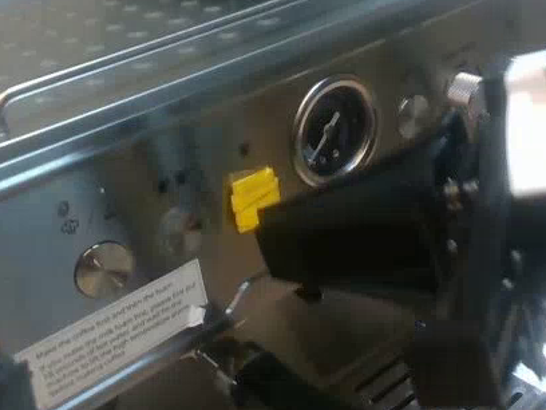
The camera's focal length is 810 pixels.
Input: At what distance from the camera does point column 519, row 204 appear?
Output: Approximately 210 mm.
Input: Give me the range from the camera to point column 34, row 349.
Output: That's 255 mm.
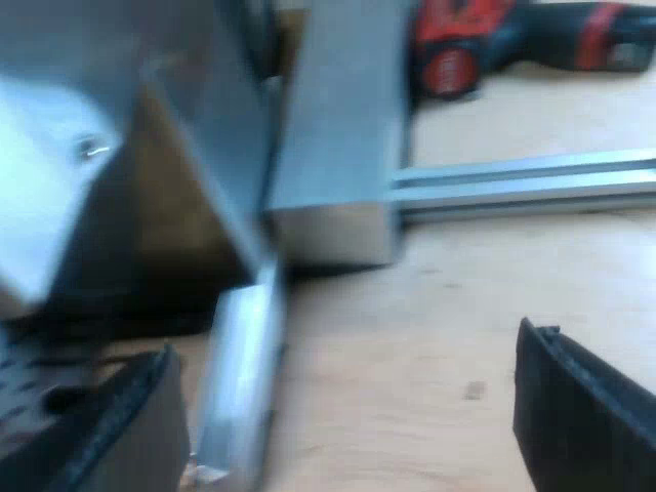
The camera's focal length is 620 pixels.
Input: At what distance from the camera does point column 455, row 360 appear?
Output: Approximately 415 mm.
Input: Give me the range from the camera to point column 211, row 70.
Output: That's 361 mm.
